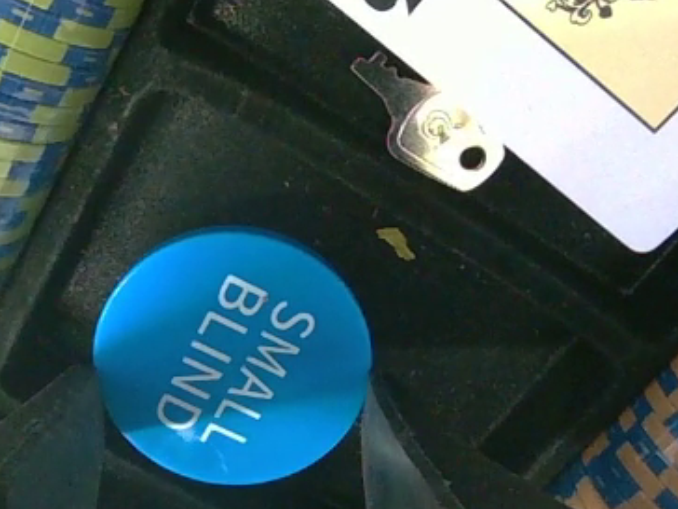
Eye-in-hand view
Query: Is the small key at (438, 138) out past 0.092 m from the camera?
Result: Yep
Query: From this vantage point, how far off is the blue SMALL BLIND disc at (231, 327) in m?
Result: Approx. 0.136 m
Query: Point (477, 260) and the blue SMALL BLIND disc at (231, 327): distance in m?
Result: Approx. 0.045 m
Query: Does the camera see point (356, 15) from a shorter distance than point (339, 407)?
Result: Yep
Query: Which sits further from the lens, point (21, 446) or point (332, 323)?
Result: Point (332, 323)
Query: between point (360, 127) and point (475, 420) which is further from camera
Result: Point (475, 420)
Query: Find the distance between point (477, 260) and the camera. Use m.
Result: Approx. 0.144 m
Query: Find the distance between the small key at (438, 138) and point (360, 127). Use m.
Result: Approx. 0.014 m
